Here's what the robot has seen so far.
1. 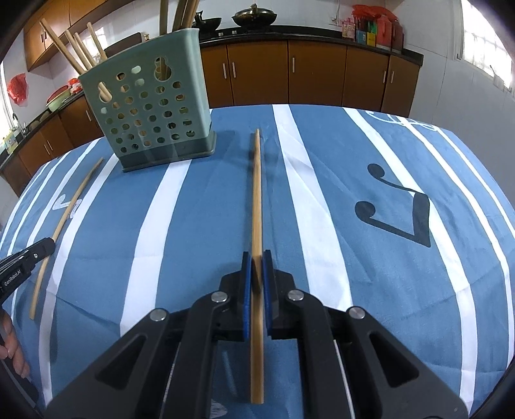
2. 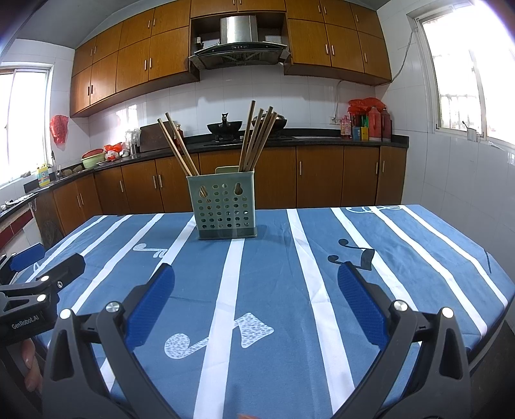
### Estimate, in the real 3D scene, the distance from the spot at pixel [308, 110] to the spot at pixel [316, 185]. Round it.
I get 35 in.

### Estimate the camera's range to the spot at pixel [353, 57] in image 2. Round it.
I'd say 52 in.

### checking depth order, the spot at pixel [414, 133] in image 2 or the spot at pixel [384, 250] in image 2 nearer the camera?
I'd say the spot at pixel [384, 250] in image 2.

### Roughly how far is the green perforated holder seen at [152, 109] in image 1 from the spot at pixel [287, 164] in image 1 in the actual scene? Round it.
That's roughly 6 in.

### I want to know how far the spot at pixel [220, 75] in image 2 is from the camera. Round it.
About 67 in from the camera.

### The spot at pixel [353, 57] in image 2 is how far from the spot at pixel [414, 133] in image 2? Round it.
It's about 37 in.

